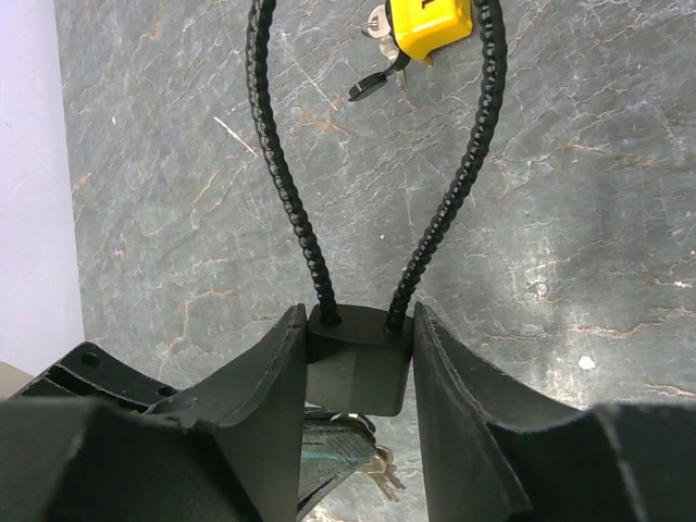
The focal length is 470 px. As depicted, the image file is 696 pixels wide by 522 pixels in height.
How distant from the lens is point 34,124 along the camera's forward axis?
0.667 metres

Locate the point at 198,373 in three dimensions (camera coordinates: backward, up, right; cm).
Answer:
(-45.4, -10.8, -14.2)

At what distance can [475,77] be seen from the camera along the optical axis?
0.247 meters

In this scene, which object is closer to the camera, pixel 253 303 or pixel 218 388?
pixel 218 388

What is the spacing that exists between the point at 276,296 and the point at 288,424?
27.0 cm

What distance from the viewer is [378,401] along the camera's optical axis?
0.147 metres

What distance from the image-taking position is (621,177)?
0.669 feet

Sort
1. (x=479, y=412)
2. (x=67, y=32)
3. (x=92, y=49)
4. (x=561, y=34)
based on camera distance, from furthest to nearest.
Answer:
(x=67, y=32), (x=92, y=49), (x=561, y=34), (x=479, y=412)

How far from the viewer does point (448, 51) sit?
25.6 centimetres

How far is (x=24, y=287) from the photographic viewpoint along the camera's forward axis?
0.649 m

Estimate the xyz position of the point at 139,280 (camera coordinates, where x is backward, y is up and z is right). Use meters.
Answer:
(-0.520, -0.021, -0.227)

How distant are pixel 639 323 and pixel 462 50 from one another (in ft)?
0.538

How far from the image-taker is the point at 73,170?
62.6 cm

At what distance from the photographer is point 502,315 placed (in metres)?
0.245

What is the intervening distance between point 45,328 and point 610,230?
0.715 m

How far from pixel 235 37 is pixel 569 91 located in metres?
0.274

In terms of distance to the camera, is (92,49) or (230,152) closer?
(230,152)
